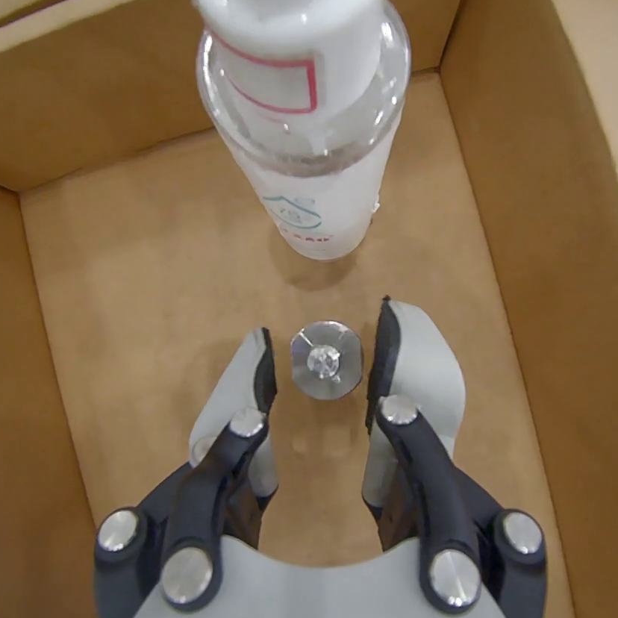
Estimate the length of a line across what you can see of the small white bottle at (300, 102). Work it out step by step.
Real span: about 3.7 cm
Endpoints: (207, 109), (403, 95)
Apparent span = sqrt((403 - 207)^2 + (109 - 95)^2) = 196 px
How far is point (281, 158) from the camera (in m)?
0.068
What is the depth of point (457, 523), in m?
0.065
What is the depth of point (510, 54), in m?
0.111
